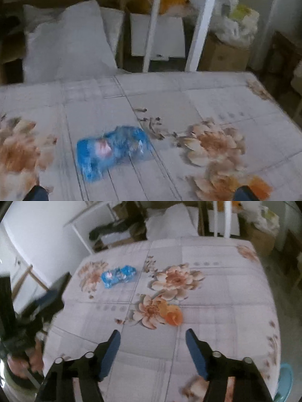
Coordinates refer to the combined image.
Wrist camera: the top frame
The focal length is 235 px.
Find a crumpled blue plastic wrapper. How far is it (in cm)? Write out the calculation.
Position in the image: (113, 147)
Opposite edges: (76, 166), (146, 133)
Size in pixels = √((146 − 76)² + (166 − 133)²) = 77 px
Actual size ≈ 8.7 cm
Distance from the camera = focal length × actual size / size in pixels = 235 × 8.7 / 77 = 26.6 cm
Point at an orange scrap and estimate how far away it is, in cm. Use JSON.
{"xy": [259, 185], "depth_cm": 25.8}
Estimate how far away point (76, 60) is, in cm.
107.9
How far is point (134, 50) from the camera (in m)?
1.416
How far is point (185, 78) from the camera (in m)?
0.455
